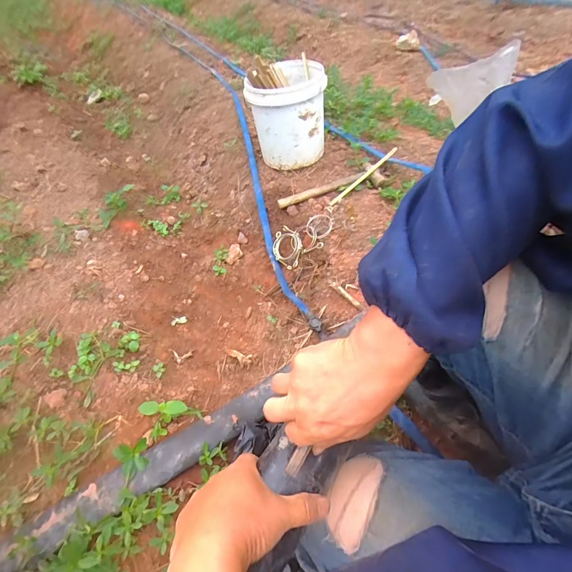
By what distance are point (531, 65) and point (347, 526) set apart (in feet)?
7.734

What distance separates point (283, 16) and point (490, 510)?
9.560ft

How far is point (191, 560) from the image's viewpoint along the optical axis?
0.714ft

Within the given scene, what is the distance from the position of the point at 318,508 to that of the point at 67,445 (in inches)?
21.92

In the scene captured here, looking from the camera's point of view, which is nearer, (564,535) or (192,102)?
(564,535)

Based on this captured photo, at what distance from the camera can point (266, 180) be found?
1137mm

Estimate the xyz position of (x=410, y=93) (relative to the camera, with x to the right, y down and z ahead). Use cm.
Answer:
(64.7, -99.9, 165.9)

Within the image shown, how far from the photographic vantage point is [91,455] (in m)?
0.616

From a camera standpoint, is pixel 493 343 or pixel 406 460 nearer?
pixel 493 343

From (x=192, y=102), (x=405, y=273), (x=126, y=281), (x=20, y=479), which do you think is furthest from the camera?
(x=192, y=102)

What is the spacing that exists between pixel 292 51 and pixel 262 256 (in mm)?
2034

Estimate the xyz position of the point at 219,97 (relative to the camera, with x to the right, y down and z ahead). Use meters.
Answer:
(-0.328, -0.932, 1.585)

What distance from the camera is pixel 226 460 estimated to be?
0.604 metres

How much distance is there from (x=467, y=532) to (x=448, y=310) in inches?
9.75

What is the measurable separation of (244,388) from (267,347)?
0.117 metres

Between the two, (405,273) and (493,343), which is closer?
(405,273)

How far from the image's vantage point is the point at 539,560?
0.221m

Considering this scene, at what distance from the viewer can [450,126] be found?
4.545 ft

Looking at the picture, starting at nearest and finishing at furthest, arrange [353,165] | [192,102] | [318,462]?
[318,462], [353,165], [192,102]

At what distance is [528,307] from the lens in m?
0.288

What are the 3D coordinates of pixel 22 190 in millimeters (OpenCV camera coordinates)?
(-931, -339, 1133)

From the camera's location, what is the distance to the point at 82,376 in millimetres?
701

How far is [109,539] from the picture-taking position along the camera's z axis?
49.2cm
